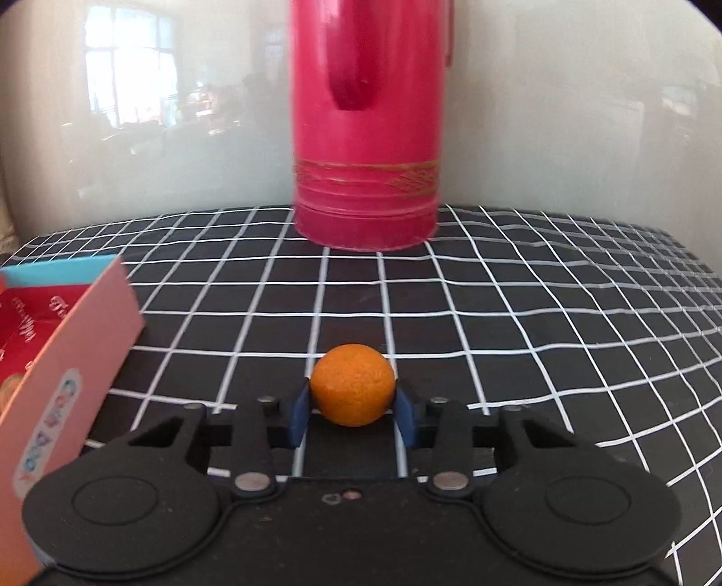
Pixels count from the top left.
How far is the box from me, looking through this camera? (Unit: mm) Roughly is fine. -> 143 millimeters
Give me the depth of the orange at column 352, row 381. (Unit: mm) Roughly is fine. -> 117 millimeters
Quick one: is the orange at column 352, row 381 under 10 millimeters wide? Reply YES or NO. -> NO
